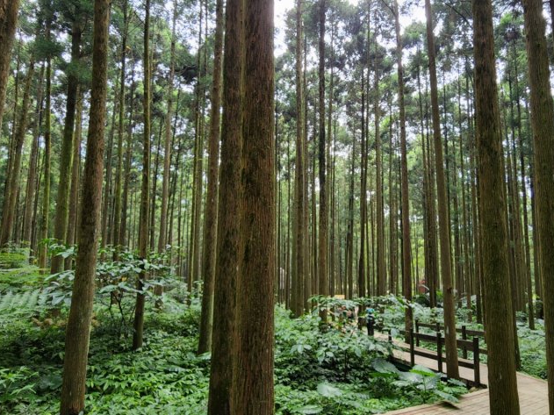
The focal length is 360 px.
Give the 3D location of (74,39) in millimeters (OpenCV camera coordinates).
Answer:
(-4549, -3818, 8509)

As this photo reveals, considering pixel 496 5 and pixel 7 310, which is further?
pixel 496 5

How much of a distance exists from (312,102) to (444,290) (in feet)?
44.1

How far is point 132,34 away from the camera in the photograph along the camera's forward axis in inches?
504

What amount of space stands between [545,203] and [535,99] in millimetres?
1281

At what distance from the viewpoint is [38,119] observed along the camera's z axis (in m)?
15.6

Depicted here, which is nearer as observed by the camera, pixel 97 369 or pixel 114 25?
pixel 97 369

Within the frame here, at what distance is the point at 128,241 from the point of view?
30572 mm

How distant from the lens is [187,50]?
51.9 ft

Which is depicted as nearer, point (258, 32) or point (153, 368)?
point (258, 32)

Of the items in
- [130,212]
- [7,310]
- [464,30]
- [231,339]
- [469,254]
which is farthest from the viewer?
[130,212]

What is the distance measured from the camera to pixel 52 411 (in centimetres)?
512

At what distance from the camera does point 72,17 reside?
8.28 metres

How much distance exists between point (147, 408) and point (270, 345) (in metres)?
3.14

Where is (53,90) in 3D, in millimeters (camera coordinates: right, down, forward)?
(-8913, -4709, 15216)

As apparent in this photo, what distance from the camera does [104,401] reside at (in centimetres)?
552

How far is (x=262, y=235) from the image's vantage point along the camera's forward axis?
327 cm

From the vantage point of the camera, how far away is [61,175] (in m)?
8.28

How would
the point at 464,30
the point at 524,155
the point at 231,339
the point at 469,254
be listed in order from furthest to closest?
1. the point at 469,254
2. the point at 524,155
3. the point at 464,30
4. the point at 231,339

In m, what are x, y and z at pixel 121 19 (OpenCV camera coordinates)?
(-3.74, -4.57, 9.05)

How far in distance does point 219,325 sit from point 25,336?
525 cm

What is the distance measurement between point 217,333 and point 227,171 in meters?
2.22

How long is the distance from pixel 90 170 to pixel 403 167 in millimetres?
8921
